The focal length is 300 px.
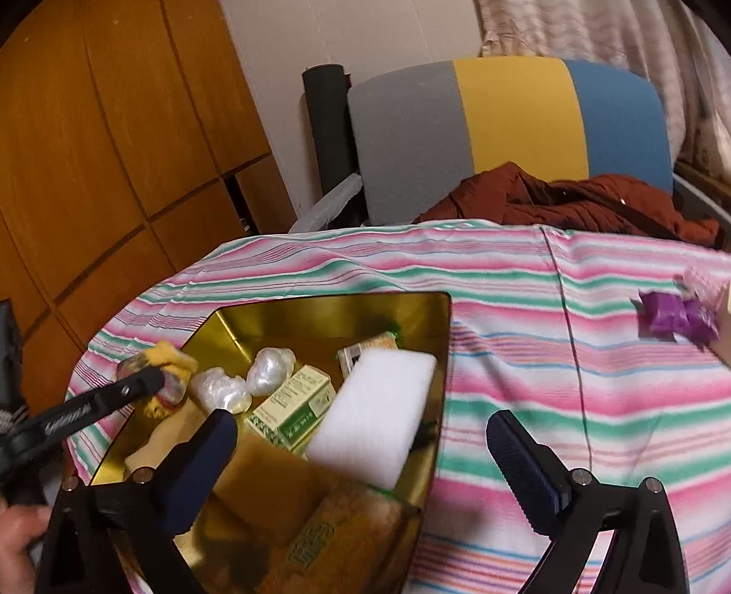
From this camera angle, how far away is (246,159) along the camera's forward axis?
3.619 ft

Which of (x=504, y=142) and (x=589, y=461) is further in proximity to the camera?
(x=504, y=142)

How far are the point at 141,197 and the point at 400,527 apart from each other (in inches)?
38.12

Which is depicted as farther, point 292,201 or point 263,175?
point 292,201

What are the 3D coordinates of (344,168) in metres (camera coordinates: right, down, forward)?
(-0.076, -0.476, 1.044)

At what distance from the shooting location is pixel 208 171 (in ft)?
3.011

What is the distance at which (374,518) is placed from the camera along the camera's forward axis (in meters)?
0.129

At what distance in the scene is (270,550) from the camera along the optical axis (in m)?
0.123

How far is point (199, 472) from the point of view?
0.223 ft

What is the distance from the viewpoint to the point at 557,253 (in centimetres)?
31.6

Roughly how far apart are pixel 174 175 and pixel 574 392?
1.085 m

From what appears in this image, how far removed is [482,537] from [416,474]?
0.062 meters

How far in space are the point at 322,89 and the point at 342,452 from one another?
3.835 ft

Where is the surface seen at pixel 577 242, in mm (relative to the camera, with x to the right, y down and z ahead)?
(288, -81, 333)

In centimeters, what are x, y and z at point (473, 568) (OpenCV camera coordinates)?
(6.0, 14.4, 10.4)

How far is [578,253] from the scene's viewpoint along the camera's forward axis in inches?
12.34

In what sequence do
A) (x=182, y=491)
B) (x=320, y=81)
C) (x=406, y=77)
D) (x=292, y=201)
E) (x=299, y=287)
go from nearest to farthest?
(x=182, y=491) → (x=299, y=287) → (x=406, y=77) → (x=320, y=81) → (x=292, y=201)

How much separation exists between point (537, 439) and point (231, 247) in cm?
67.7

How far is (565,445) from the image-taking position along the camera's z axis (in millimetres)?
145

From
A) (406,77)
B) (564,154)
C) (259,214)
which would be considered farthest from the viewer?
(259,214)

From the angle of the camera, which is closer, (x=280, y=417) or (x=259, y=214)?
(x=280, y=417)

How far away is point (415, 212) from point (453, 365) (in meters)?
0.792

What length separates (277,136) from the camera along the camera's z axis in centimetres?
121.7
